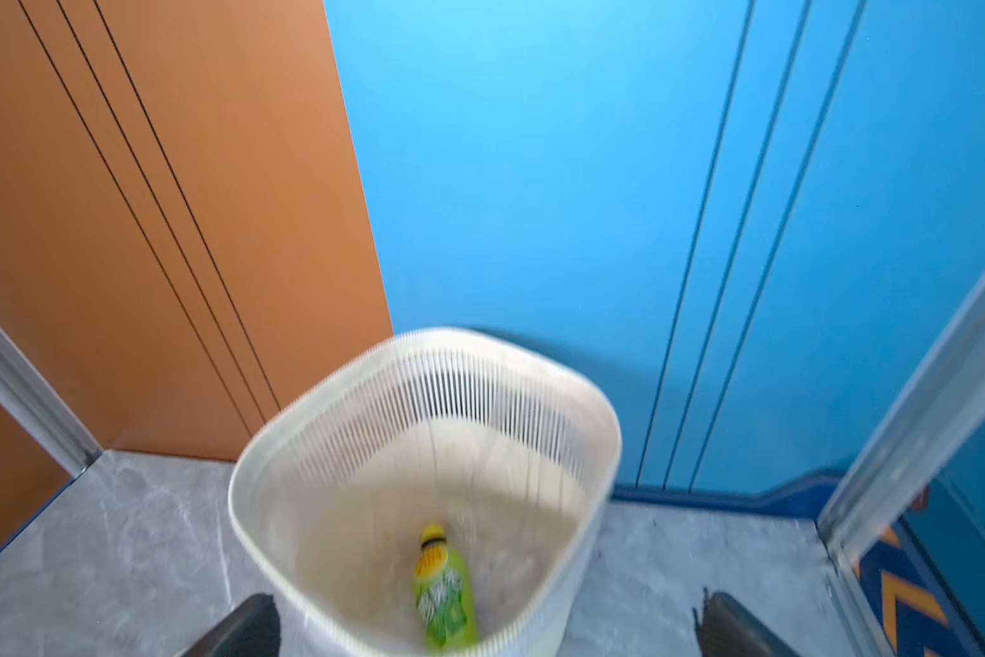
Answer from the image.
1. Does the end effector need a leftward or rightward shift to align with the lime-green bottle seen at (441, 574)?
Left
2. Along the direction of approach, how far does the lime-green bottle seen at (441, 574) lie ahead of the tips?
0.267 metres
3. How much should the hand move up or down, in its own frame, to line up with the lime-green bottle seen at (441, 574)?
Down: 0.314 metres
